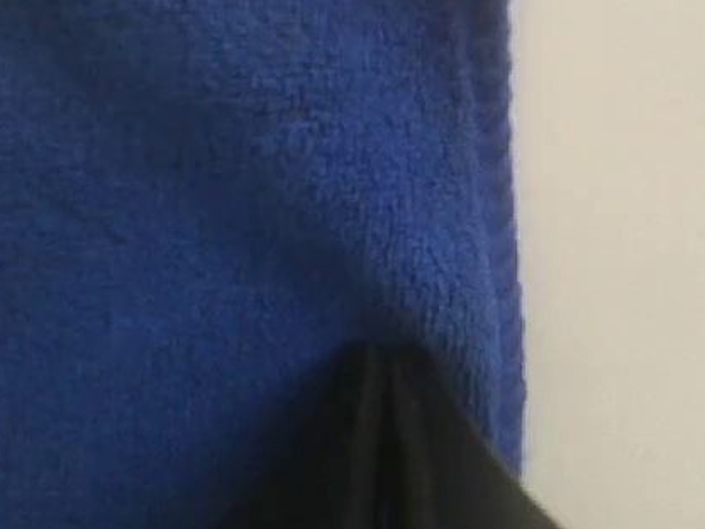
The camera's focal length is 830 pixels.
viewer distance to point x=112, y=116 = 10cm
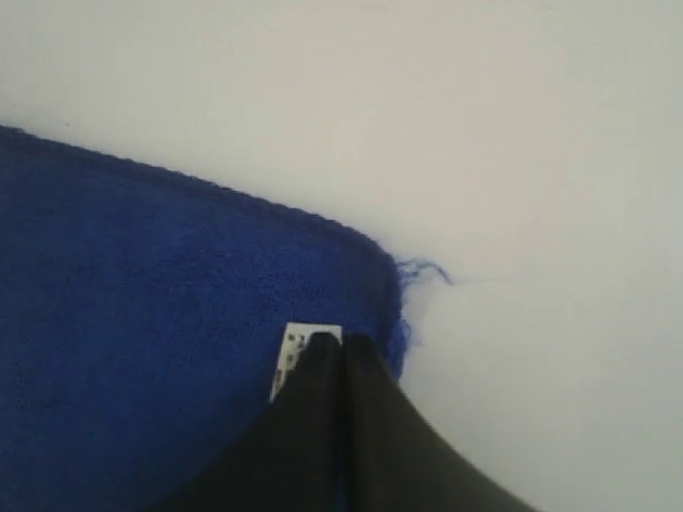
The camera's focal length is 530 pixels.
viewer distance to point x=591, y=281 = 13cm
